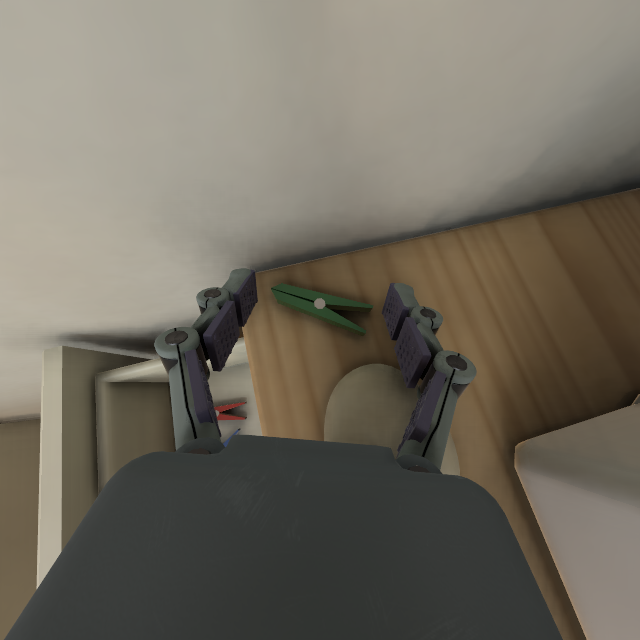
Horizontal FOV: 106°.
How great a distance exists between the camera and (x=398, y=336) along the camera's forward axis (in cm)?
13.1

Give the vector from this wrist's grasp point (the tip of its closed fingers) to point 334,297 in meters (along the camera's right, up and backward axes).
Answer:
(0.010, 0.005, -0.027)

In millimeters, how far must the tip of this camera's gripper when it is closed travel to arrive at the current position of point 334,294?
41

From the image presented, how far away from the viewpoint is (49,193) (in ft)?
0.31

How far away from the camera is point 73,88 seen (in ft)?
0.22

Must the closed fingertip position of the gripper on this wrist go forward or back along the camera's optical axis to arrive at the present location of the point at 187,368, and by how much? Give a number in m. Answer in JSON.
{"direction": "back", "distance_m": 0.059}

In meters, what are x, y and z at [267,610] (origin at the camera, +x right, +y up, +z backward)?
(-0.007, -0.039, -0.032)

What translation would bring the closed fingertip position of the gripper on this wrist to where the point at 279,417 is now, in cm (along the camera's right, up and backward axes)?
(-2.7, -7.4, -1.5)

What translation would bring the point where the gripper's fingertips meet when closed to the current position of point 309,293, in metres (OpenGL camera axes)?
(-0.008, 0.008, -0.027)

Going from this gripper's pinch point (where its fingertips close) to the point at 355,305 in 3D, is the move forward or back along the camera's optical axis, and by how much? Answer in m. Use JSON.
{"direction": "forward", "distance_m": 0.026}

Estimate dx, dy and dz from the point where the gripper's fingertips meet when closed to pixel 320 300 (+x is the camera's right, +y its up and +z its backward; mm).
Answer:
(0, 3, -26)

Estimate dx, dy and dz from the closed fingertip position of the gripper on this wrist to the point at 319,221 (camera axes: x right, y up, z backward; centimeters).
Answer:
(-0.1, 5.3, -1.4)

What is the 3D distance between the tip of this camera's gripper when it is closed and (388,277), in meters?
0.07

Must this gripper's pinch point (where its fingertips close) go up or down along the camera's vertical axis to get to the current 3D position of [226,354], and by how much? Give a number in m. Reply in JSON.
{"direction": "down", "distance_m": 0.027}

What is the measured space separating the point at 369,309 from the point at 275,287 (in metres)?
0.07

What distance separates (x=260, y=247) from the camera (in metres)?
0.16

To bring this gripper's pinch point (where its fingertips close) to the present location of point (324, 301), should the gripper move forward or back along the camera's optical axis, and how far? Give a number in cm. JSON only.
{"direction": "forward", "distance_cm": 2.6}

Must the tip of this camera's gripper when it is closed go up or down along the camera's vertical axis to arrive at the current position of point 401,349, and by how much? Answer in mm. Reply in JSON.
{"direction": "down", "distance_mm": 25}
